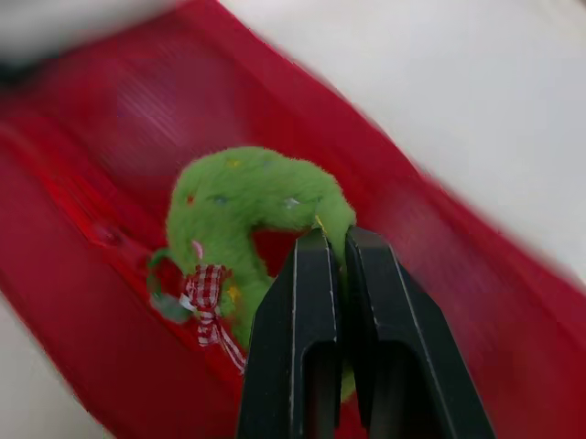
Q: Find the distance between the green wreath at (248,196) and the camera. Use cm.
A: 10.5 centimetres.
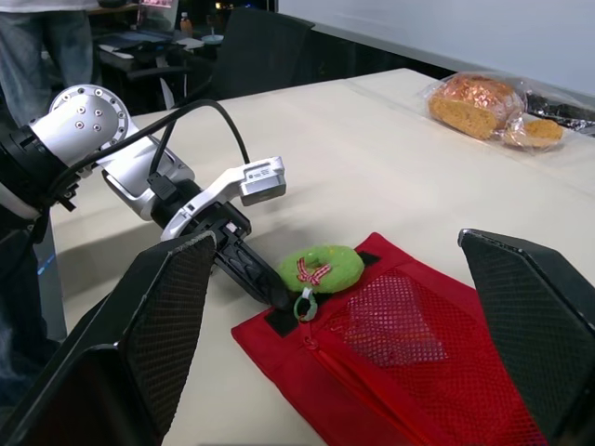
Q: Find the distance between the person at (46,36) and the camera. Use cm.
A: 106.7 centimetres.
